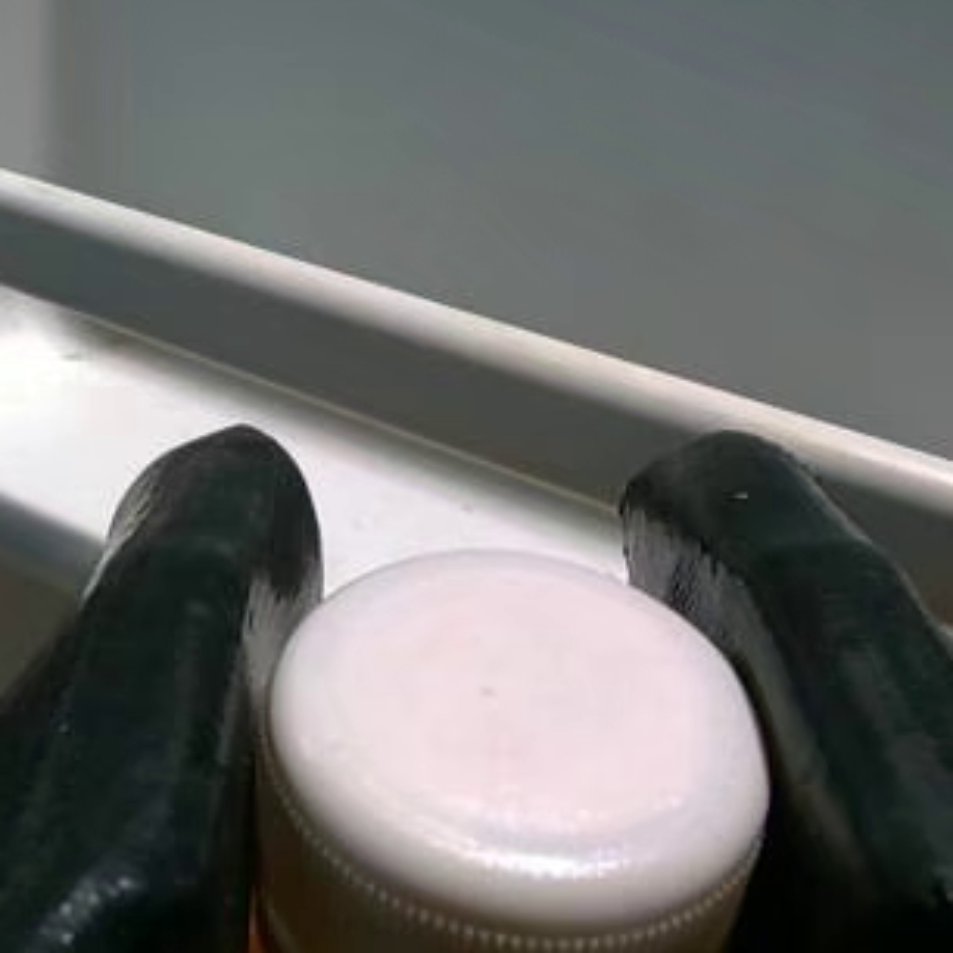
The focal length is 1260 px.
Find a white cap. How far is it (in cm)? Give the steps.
Location: (515, 777)
Edge pixels: (263, 755), (734, 908)
Apparent span = √((734 - 263)² + (908 - 755)²) = 495 px
Physical span ≈ 2.5 cm
Depth = focal length × physical span / apparent span = 1260 × 2.5 / 495 = 6.4 cm
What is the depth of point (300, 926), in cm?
6.8
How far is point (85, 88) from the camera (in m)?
0.209
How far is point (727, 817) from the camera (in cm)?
6.4
